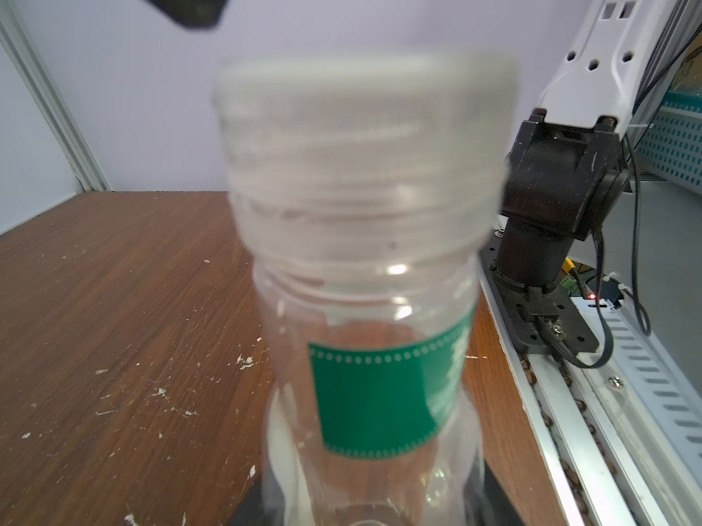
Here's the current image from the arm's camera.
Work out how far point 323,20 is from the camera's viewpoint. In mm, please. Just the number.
476
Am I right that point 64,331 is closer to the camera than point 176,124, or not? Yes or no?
Yes
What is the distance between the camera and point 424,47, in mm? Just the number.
478
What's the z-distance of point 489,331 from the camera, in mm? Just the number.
278
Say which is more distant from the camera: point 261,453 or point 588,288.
point 588,288
